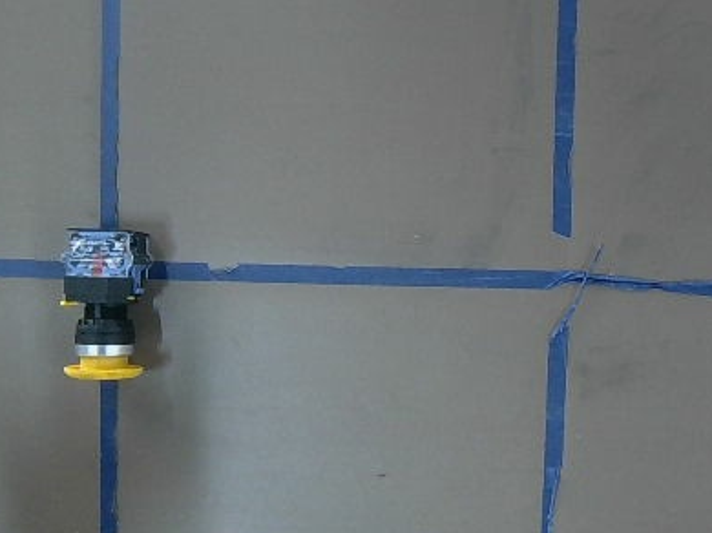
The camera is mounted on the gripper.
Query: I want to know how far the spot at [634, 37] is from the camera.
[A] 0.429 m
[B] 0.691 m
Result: [A] 0.429 m
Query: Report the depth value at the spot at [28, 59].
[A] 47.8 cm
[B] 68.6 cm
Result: [A] 47.8 cm
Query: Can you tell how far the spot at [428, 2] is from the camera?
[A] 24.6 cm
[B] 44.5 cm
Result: [B] 44.5 cm
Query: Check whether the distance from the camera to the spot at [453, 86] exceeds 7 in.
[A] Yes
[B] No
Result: [A] Yes
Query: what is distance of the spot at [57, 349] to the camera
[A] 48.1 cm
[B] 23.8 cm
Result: [A] 48.1 cm
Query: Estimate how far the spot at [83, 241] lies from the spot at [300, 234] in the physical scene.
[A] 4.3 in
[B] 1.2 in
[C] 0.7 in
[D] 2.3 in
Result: [A] 4.3 in
